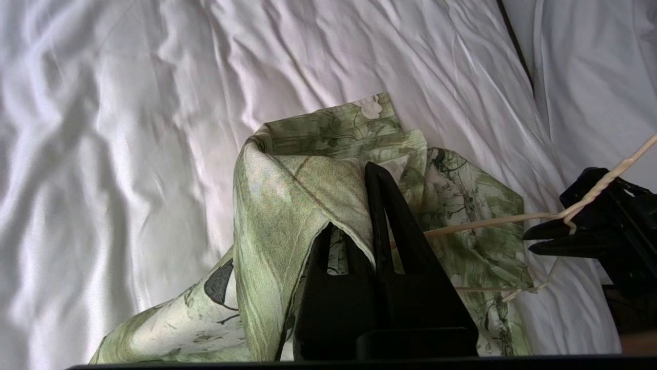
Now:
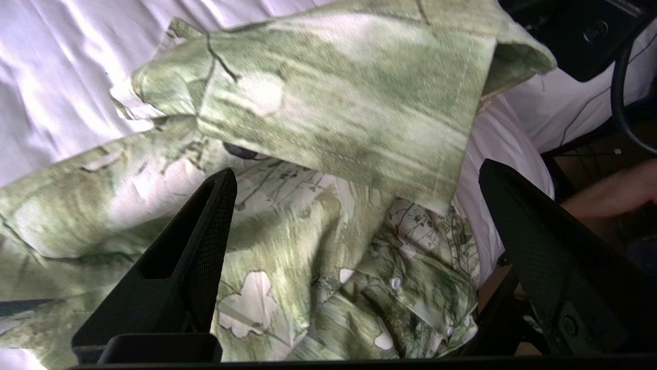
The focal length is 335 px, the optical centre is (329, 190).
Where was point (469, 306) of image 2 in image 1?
out of view
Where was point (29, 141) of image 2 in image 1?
[204, 259]
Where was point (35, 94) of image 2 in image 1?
[217, 216]
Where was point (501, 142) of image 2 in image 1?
[582, 308]
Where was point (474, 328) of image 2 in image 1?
out of view
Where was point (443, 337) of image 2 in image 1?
out of view
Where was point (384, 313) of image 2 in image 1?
out of view
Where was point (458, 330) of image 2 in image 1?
out of view
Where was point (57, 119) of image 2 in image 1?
[228, 241]
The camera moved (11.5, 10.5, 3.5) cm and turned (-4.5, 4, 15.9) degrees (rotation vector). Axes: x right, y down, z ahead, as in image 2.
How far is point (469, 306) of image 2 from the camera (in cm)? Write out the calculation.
Same point in image 1: out of view, so can't triangulate
Depth ≈ 39.5 cm
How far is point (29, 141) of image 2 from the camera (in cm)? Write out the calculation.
Same point in image 1: (204, 259)
Lens distortion: small
Corrected for the turn = (204, 259) rotated by (4.5, -4, -15.9) degrees = (200, 269)
Parallax in x = 200 - 29 = 171 px
Pixels from centre = 200 - 329 = -129 px
Depth = (focal length × move right - pixels from centre × move ahead) / parallax = (335 × 11.5 - (-129) × 3.5) / 171 = (3852.5 - (-451.5)) / 171 = 4304 / 171 = 25.2 cm
